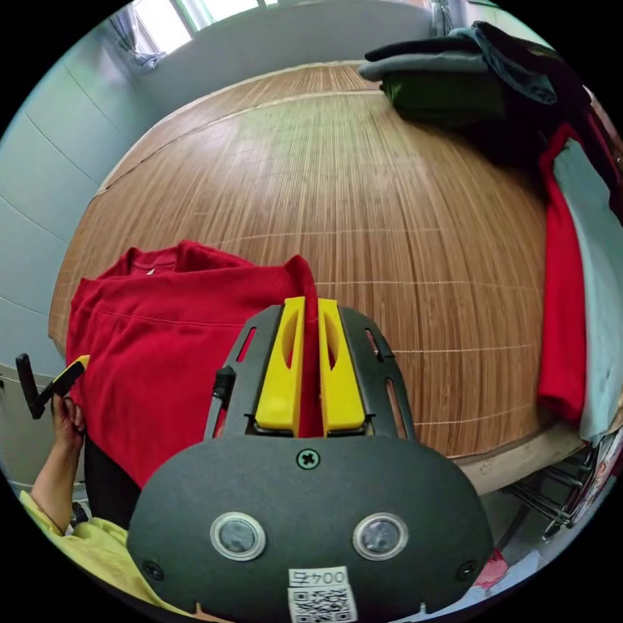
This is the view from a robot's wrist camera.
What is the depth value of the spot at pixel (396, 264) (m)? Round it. about 0.20 m
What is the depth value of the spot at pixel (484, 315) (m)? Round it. about 0.16 m
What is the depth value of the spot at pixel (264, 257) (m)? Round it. about 0.23 m
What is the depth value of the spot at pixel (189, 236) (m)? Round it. about 0.28 m
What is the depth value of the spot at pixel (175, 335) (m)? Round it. about 0.21 m
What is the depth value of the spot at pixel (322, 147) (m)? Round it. about 0.28 m
